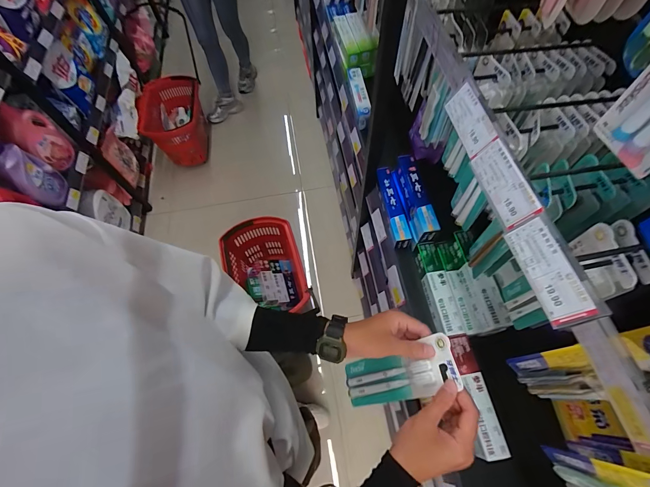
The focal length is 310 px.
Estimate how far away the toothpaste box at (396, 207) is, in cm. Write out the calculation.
Edges: (383, 167), (404, 247)
Physical size ~ 22.4 cm
Size in pixels = sqrt((404 - 383)**2 + (247 - 167)**2) = 83 px
Depth = focal length * physical size / size in pixels = 310 * 22.4 / 83 = 83.7 cm
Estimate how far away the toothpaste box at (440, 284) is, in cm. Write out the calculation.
Edges: (422, 243), (453, 335)
Physical size ~ 23.4 cm
Size in pixels = sqrt((453 - 422)**2 + (335 - 243)**2) = 97 px
Depth = focal length * physical size / size in pixels = 310 * 23.4 / 97 = 74.8 cm
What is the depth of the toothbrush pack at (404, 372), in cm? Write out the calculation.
Edges: (348, 388), (454, 359)
Physical size ~ 16.3 cm
Size in pixels = sqrt((454 - 348)**2 + (388 - 359)**2) = 110 px
Depth = focal length * physical size / size in pixels = 310 * 16.3 / 110 = 45.9 cm
